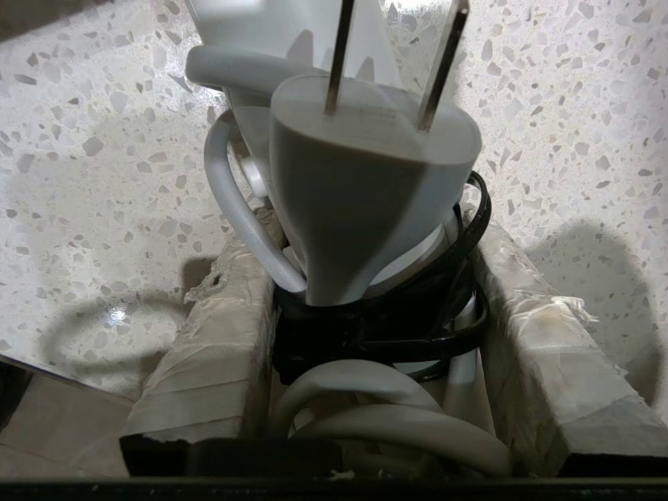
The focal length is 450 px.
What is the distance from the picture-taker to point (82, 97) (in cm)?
12.1

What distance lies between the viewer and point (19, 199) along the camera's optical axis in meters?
0.13

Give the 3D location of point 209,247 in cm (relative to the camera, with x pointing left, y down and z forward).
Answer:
(3.8, -0.1, 13.8)

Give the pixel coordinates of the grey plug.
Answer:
(367, 181)

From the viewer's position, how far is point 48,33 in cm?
11.5

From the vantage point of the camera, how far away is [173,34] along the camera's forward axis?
11.8 cm

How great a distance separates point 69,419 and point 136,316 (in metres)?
1.19

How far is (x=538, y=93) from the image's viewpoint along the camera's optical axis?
0.13m

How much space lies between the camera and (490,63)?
127mm

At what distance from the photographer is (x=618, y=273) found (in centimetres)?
15.1

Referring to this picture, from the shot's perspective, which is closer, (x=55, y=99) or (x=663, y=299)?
(x=55, y=99)

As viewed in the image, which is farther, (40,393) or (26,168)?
(40,393)

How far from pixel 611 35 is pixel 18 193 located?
0.17 m

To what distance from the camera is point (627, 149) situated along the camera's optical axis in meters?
0.14

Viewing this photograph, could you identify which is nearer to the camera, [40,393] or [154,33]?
[154,33]

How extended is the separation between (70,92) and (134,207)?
34 mm

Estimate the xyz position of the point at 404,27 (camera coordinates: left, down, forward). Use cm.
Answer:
(-1.9, -6.0, 12.0)

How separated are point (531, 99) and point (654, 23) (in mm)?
40
